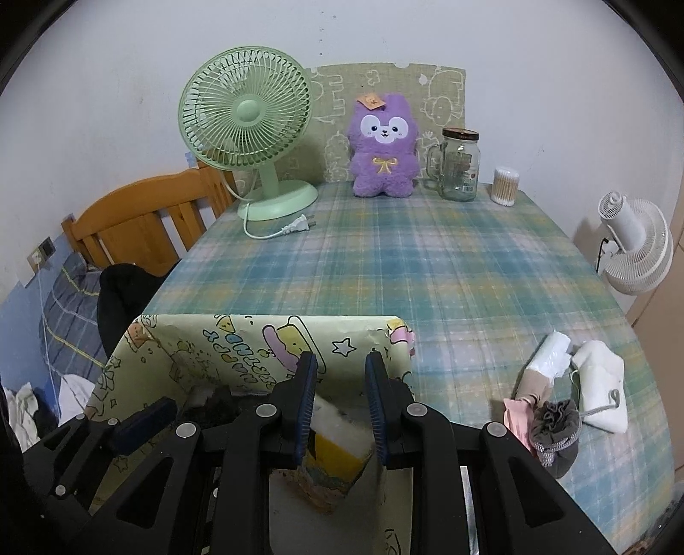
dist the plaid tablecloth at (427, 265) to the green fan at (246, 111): 34 cm
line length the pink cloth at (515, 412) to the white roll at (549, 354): 8 cm
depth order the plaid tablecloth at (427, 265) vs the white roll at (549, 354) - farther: the plaid tablecloth
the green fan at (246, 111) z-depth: 30 cm
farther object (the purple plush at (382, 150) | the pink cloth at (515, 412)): the purple plush
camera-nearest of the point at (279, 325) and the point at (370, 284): the point at (279, 325)
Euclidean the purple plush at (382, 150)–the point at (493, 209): 24 cm
